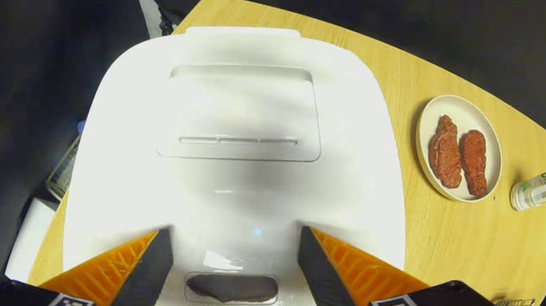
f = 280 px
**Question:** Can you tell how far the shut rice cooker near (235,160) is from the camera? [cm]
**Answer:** Maybe 17.8 centimetres.

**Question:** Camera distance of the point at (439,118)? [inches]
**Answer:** 16.5 inches or so.

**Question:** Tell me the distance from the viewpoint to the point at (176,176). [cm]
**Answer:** It's 16.9 centimetres away.

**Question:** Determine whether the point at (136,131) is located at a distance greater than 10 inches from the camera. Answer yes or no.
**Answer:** No.

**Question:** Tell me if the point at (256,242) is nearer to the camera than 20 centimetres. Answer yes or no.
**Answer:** Yes.

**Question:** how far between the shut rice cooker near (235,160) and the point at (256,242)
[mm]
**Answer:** It's about 61 millimetres.

